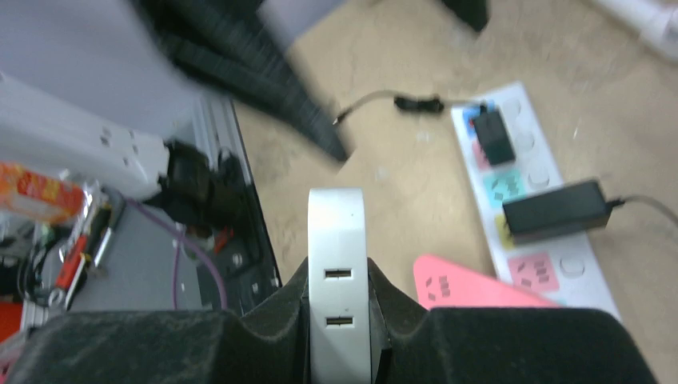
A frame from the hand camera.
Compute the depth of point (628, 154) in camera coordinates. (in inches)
12.8 in
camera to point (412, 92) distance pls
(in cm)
46.2 cm
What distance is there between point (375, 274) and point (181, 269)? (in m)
0.507 m
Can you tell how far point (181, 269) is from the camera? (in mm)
533 mm
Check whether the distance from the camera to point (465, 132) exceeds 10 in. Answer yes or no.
yes
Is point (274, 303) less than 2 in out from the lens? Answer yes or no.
no
